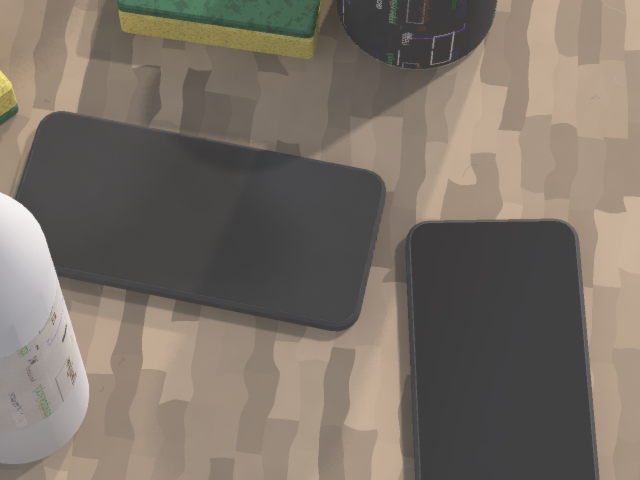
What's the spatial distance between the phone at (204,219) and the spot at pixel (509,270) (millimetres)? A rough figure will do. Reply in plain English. The distance is about 134 millimeters.
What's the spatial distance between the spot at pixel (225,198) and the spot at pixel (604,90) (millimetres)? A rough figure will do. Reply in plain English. The distance is about 182 millimeters.
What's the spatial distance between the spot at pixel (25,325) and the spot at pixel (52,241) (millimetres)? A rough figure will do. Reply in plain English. The distance is about 150 millimeters.
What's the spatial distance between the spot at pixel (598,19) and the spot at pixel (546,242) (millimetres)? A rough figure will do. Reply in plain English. The distance is about 122 millimeters.
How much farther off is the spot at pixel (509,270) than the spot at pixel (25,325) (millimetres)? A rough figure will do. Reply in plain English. Approximately 142 millimeters.
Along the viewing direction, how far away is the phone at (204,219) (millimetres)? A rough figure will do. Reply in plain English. 821 millimeters from the camera.
